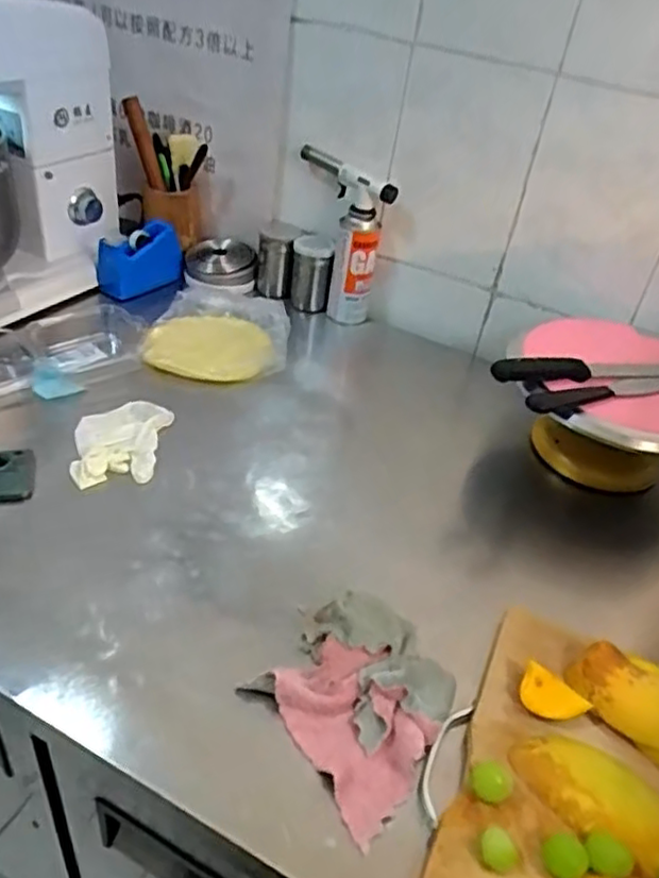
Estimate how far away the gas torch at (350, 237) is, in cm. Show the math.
Endpoints: (318, 149), (348, 325)
Physical span ≈ 28.4 cm
Span in pixels = √((348 - 318)² + (325 - 149)²) = 179 px
Focal length ≈ 700 px
Distance from the camera = focal length × physical span / span in pixels = 700 × 28.4 / 179 = 111.1 cm
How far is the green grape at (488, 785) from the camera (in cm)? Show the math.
Endpoints: (491, 760), (491, 804)
Physical span ≈ 3.4 cm
Span in pixels = 804 - 760 = 44 px
Distance from the camera = focal length × physical span / span in pixels = 700 × 3.4 / 44 = 54.1 cm
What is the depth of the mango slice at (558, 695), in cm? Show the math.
Endpoints: (524, 668), (588, 712)
Physical span ≈ 6.6 cm
Span in pixels = √((588 - 524)² + (712 - 668)²) = 78 px
Distance from the camera = focal length × physical span / span in pixels = 700 × 6.6 / 78 = 59.2 cm
